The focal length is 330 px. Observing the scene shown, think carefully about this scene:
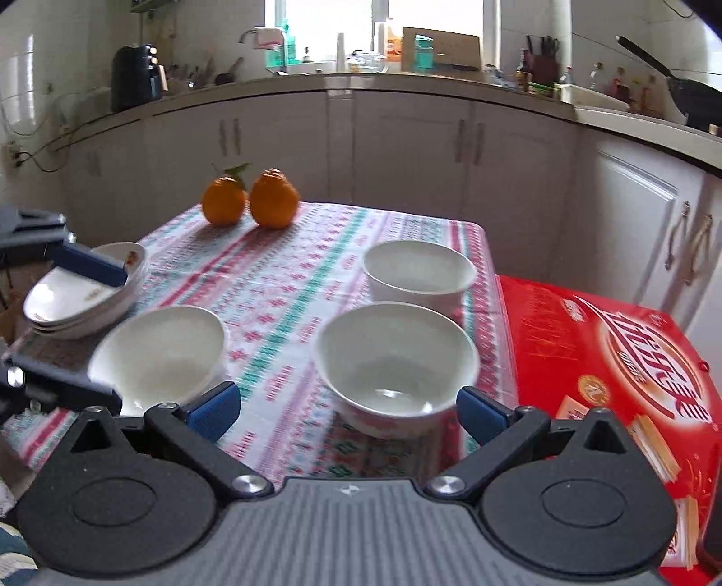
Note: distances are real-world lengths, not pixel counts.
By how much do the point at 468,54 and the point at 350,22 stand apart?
59.2 cm

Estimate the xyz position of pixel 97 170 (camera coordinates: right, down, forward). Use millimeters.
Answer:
(-1257, -694, 1219)

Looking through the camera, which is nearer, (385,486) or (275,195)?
(385,486)

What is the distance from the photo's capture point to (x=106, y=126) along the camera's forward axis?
1064mm

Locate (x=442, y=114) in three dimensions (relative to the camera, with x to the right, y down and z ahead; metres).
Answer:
(0.293, -0.615, 0.901)

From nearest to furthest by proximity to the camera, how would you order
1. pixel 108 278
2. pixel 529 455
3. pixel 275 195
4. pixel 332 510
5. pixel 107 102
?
pixel 332 510 → pixel 529 455 → pixel 108 278 → pixel 275 195 → pixel 107 102

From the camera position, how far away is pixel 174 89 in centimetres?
115.1

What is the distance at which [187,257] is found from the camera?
1.444ft

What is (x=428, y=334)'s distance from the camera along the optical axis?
25.0 centimetres

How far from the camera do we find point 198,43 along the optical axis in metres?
1.21

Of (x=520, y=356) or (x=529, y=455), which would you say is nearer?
(x=529, y=455)

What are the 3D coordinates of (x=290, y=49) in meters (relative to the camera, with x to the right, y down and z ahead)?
(-0.283, -1.242, 1.234)

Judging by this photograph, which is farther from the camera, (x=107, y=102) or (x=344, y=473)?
(x=107, y=102)

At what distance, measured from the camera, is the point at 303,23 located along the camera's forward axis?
120.3 cm

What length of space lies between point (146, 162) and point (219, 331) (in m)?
1.39

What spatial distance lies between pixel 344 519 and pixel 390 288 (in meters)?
0.24

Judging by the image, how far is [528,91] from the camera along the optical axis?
3.345ft

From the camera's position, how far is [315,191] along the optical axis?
3.761ft

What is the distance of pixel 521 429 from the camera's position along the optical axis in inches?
3.17

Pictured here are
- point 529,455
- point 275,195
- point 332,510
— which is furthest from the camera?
point 275,195

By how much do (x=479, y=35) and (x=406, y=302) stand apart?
1602 mm

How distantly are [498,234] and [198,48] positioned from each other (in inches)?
67.83

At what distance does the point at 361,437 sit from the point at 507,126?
3.466 feet
